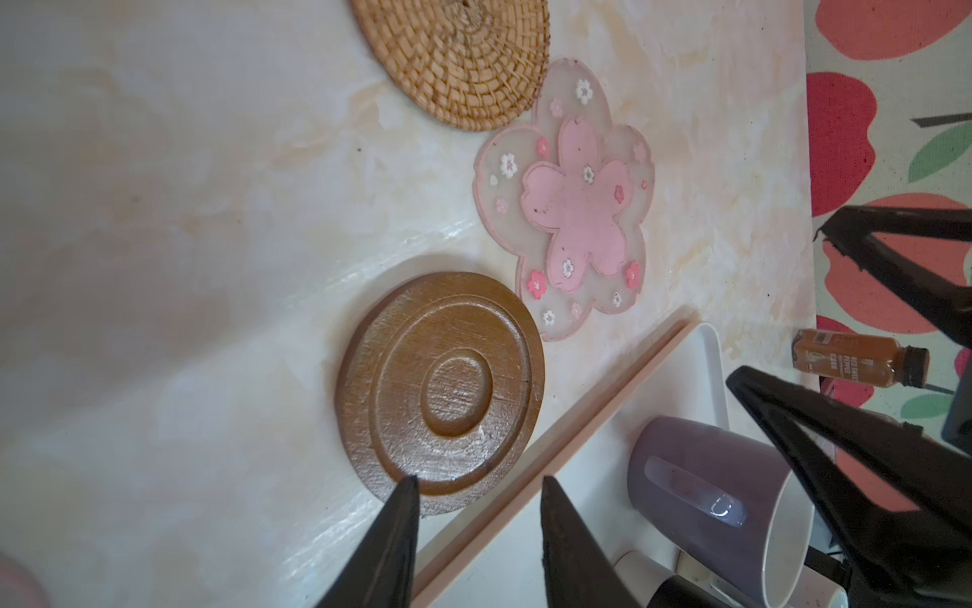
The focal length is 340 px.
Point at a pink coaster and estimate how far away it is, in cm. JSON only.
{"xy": [565, 172], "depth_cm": 20.5}
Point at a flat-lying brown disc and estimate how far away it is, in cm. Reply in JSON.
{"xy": [440, 378], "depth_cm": 16.5}
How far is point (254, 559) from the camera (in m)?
0.131
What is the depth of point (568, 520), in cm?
7.5
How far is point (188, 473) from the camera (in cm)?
11.8
